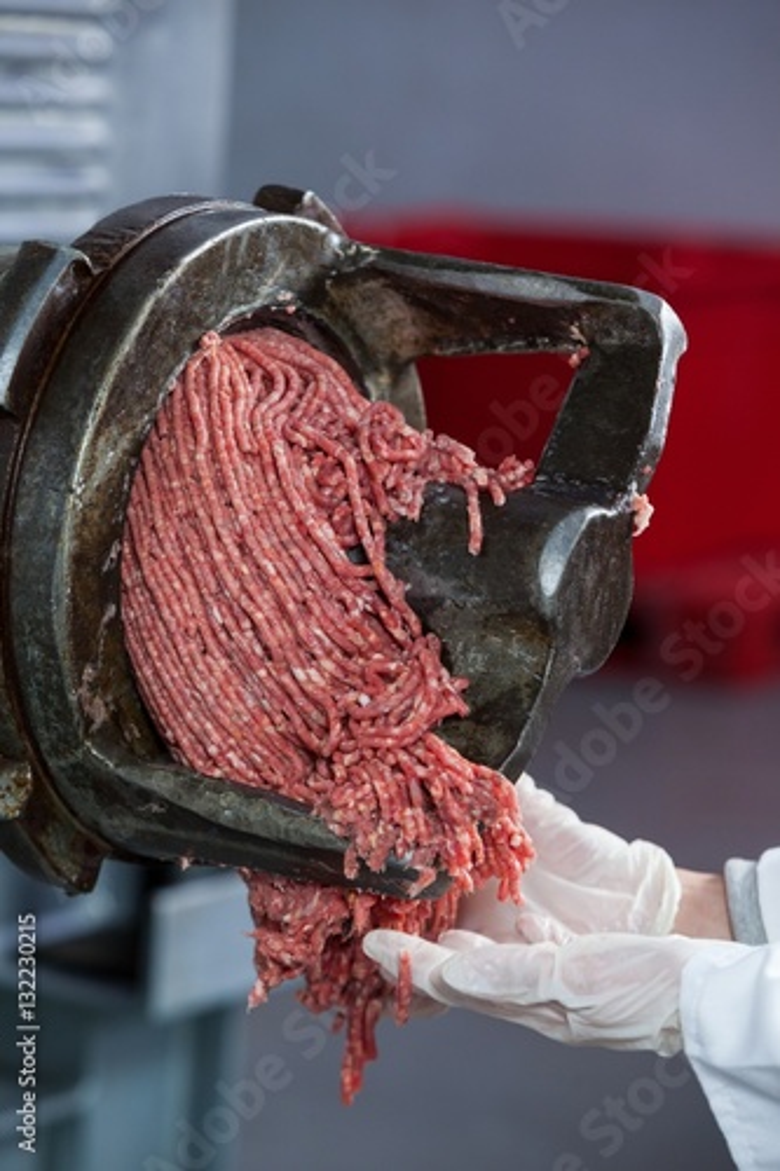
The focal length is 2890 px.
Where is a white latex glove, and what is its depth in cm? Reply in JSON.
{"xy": [556, 982], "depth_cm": 155.5}
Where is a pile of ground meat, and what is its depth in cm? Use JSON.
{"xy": [312, 652], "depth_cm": 142.3}
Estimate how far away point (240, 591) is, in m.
1.415
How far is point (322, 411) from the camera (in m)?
1.460
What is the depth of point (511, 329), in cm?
149.0
